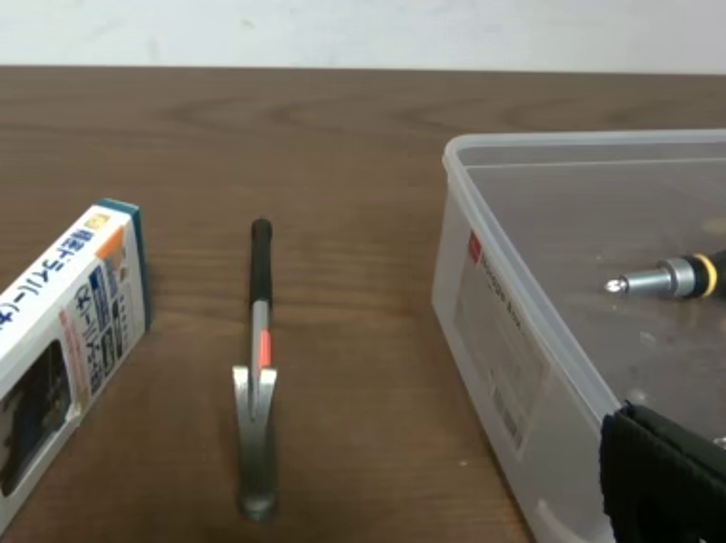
The sideways correction needed to align the end effector with the box seen at (12, 383) is 10 cm left.
The box seen at (12, 383) lies ahead of the gripper tips, along the gripper axis, by 10 cm.
